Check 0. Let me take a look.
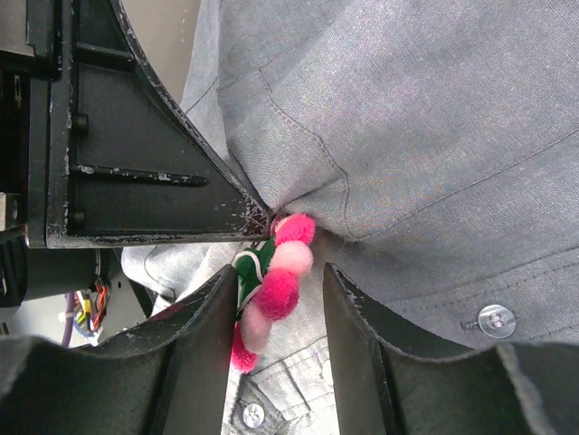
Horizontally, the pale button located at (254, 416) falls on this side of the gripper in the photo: left
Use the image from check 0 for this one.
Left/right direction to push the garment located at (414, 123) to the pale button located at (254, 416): left.
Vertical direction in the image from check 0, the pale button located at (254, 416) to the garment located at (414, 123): up.
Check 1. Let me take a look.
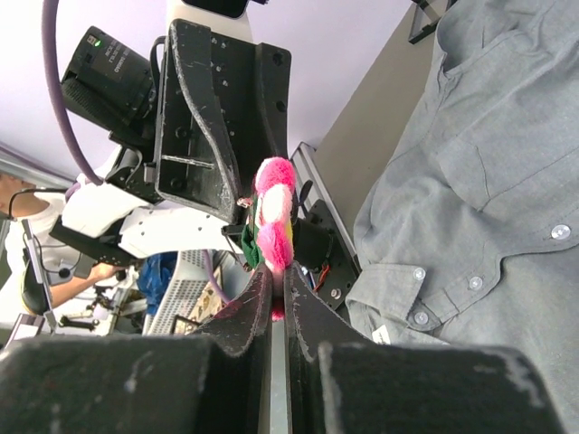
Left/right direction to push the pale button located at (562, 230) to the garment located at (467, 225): left.
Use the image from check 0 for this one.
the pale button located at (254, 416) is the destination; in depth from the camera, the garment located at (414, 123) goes farther
